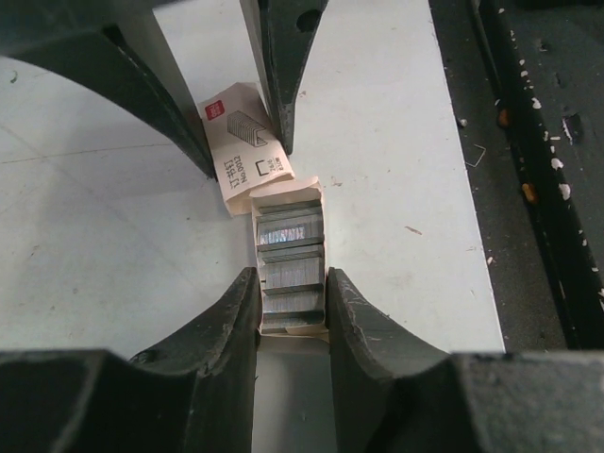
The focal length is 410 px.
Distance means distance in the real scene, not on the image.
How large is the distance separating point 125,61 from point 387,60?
0.15 meters

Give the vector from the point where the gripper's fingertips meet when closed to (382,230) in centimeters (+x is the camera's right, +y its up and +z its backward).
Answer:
(3.5, 1.7, -1.6)

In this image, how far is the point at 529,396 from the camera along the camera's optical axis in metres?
0.03

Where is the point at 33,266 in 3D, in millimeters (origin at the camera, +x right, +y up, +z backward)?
(-120, -18, -179)

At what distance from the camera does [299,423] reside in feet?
0.44

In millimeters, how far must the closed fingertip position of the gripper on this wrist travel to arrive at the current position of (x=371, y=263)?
31

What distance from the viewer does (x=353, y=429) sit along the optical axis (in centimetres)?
7.4

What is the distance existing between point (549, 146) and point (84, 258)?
0.21m

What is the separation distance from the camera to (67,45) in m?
0.09

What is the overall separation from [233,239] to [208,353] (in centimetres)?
10.1

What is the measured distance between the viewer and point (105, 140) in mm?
211

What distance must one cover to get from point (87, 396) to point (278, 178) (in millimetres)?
132

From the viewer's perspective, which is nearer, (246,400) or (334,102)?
(246,400)

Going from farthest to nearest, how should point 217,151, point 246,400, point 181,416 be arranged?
1. point 217,151
2. point 246,400
3. point 181,416

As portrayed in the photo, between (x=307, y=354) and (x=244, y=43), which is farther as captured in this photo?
(x=244, y=43)

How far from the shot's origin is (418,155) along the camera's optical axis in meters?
0.18

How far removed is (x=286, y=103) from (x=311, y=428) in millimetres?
113

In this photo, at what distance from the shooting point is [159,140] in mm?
205

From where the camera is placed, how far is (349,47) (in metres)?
0.22

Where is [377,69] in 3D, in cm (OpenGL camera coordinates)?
(3.9, 8.1, -21.0)

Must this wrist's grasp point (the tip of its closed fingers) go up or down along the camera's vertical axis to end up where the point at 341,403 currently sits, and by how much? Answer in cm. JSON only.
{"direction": "down", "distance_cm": 2.4}

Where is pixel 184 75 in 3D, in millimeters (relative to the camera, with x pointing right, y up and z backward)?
(-66, 84, -227)

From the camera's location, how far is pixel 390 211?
16.9 centimetres

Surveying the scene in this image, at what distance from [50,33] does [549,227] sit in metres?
0.18

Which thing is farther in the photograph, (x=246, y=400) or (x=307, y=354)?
(x=307, y=354)

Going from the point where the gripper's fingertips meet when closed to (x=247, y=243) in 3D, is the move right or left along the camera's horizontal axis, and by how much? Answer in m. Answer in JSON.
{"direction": "left", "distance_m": 0.020}

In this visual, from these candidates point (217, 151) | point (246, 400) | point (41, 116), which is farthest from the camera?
point (41, 116)
